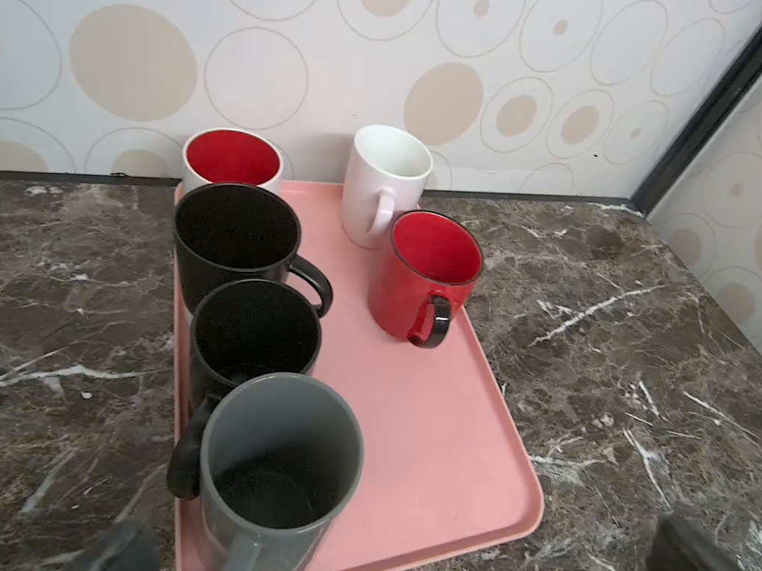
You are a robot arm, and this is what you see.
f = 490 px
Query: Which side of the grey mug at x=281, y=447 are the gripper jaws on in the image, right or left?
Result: Right.
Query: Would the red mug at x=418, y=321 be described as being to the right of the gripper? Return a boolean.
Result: True
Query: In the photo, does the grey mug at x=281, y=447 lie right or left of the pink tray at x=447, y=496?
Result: Left.
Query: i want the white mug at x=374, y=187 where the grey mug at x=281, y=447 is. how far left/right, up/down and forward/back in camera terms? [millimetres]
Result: Left 52 mm, down 179 mm, back 146 mm.
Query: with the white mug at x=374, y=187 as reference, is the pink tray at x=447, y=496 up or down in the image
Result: Down.
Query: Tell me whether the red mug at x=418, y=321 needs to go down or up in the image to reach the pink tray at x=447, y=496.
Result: Down.
